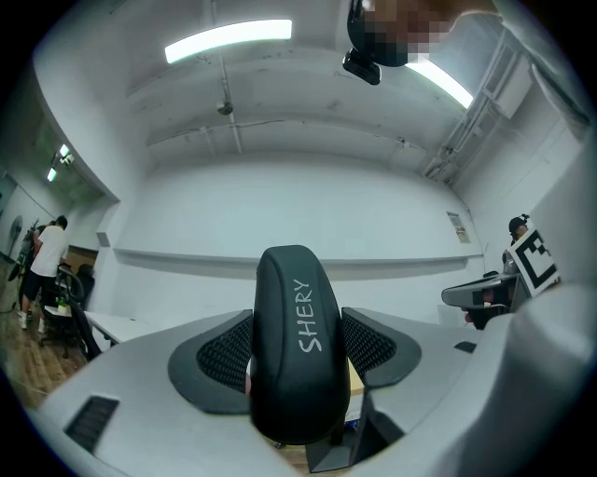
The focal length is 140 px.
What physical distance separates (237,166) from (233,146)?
0.448 m

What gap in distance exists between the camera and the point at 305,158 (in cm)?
180.1

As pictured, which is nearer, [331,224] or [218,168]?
[331,224]

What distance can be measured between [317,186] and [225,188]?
106.6cm

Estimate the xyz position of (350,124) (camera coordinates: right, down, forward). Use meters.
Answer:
(0.709, -1.578, 1.530)

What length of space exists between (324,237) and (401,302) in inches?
40.40

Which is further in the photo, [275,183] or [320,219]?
[275,183]

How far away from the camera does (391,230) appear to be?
4.341 feet

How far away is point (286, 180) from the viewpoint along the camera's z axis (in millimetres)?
1559

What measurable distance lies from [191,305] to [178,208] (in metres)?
1.086

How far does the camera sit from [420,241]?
4.221 feet

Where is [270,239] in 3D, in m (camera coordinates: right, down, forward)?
(-0.242, 0.001, 1.190)

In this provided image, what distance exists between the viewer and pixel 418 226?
4.541 feet

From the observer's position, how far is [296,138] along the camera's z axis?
5.620ft

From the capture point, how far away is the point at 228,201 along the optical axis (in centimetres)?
137.4

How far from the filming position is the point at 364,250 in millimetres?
1198

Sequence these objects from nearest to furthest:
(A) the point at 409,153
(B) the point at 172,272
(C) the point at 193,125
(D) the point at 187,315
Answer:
(D) the point at 187,315
(B) the point at 172,272
(C) the point at 193,125
(A) the point at 409,153

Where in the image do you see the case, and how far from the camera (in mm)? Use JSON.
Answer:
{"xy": [297, 350], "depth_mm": 65}
